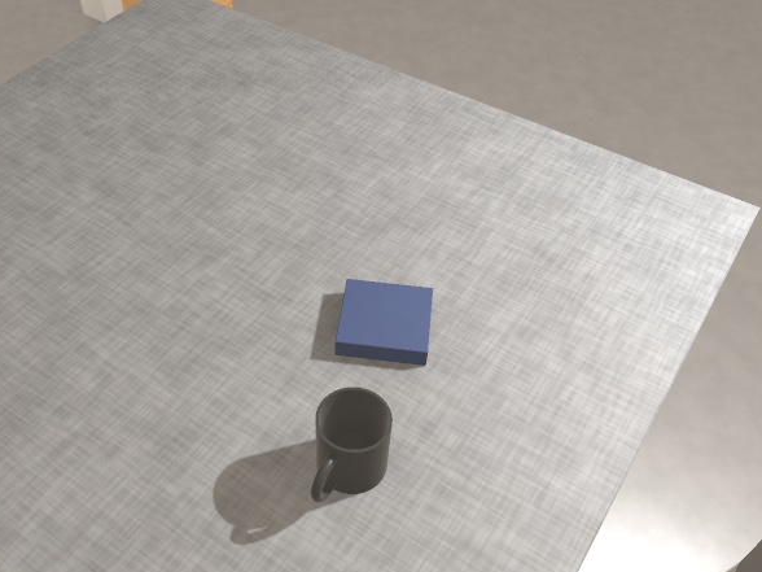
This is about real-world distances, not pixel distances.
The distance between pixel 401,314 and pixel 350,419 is 152 mm.
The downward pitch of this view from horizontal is 48 deg.
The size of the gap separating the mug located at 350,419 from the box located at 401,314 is 94 mm.
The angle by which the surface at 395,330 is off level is 0 deg.
